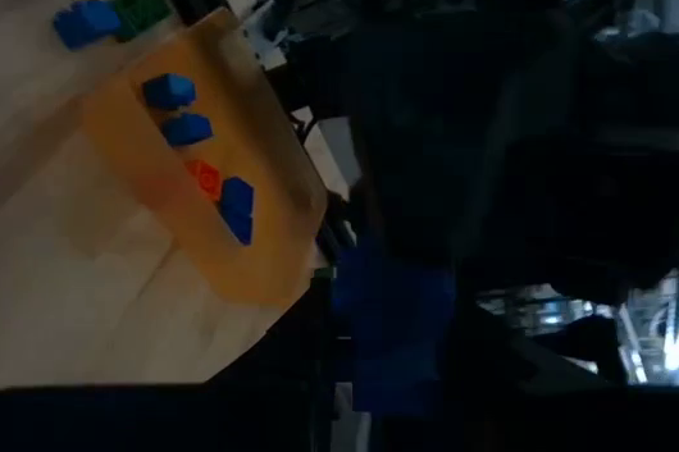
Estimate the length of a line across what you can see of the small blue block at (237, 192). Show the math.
True size ≈ 3.7 cm
Edges: (235, 211), (239, 178)
Size in pixels = √((239 - 235)² + (211 - 178)²) = 33 px
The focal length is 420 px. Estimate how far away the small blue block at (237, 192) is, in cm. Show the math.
Depth = focal length × true size / size in pixels = 420 × 3.7 / 33 = 47.1 cm
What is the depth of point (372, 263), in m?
0.082
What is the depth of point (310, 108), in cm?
50.7
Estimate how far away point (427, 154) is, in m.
0.088
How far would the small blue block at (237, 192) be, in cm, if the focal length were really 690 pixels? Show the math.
Depth = focal length × true size / size in pixels = 690 × 3.7 / 33 = 77.4 cm
